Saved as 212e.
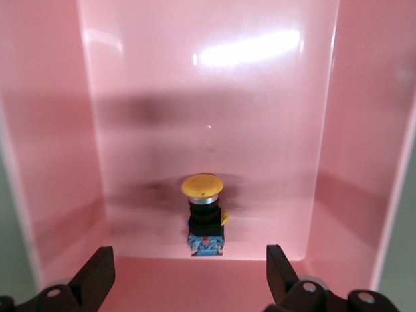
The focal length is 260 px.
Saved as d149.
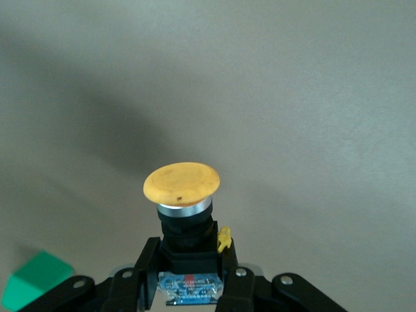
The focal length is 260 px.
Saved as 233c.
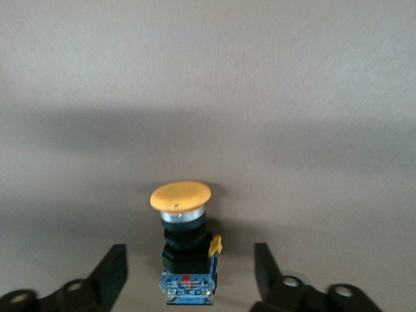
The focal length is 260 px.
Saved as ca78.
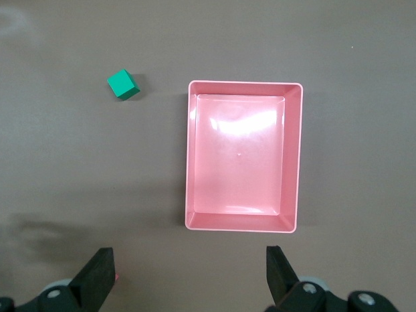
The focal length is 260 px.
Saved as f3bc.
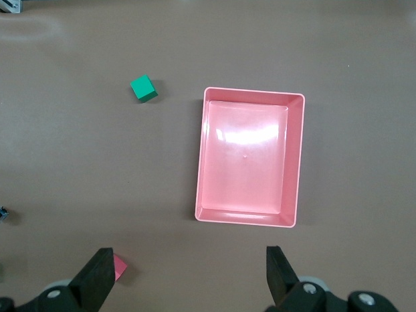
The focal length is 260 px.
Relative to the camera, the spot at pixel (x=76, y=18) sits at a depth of 724 mm.
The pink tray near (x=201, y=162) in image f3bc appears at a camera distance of 639 mm.
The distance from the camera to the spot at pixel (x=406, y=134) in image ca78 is 637 mm.
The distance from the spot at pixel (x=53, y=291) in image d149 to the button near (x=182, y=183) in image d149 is 70 mm.
